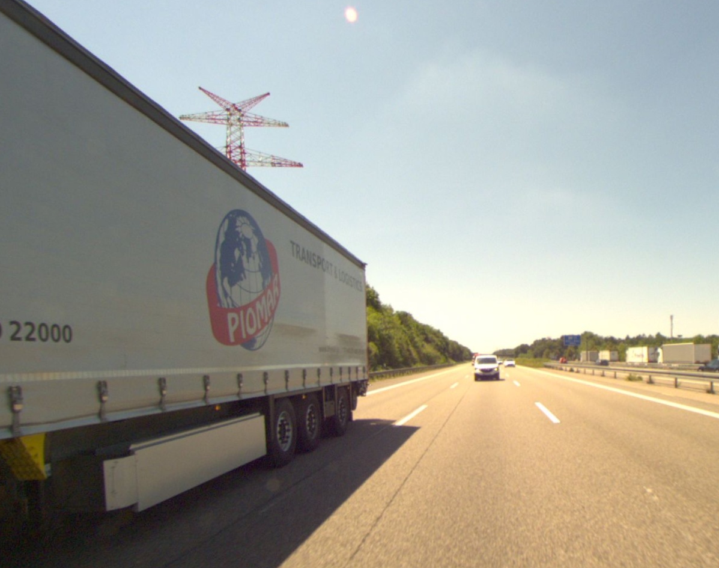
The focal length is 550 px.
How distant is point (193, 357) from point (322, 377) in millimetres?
4321

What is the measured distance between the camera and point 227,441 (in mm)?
6716

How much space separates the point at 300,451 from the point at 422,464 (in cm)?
213

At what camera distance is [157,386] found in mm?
5471

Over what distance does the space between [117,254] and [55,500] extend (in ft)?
6.66

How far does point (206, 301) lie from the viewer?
6.54 meters

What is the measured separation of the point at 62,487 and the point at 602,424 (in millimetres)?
10341

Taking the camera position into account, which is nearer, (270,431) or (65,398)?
(65,398)

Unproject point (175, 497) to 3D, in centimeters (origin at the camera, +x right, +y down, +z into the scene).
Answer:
(-175, 210, 566)

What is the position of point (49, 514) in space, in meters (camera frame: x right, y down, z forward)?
(-2.35, 1.82, 4.73)

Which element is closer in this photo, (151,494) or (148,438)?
(151,494)

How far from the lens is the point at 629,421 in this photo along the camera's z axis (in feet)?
38.5

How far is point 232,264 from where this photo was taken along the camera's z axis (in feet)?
23.8

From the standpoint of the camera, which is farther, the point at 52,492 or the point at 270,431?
the point at 270,431

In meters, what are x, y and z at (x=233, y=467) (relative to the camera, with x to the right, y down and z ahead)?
(-1.45, 2.21, 6.84)

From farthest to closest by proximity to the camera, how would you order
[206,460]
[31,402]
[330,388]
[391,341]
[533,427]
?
[391,341] > [533,427] > [330,388] > [206,460] > [31,402]

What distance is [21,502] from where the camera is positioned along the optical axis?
477cm

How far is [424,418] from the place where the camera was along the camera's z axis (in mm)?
14948

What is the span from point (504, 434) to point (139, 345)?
7.76 m

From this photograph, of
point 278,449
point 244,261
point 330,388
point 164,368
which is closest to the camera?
point 164,368

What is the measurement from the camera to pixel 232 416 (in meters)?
8.13

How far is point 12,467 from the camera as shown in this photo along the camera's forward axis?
4460 mm

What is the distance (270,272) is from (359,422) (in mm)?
7659
